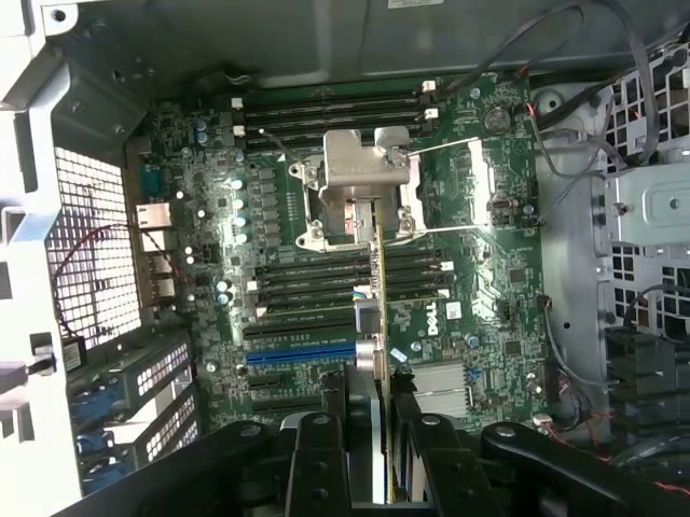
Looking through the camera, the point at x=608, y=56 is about 0.32 m away.
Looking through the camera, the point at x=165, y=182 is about 0.33 m away.
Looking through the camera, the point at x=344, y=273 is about 0.33 m away.
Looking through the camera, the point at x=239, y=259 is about 0.33 m away.
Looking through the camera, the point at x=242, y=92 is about 0.33 m away.
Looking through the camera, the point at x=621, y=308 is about 0.34 m away.
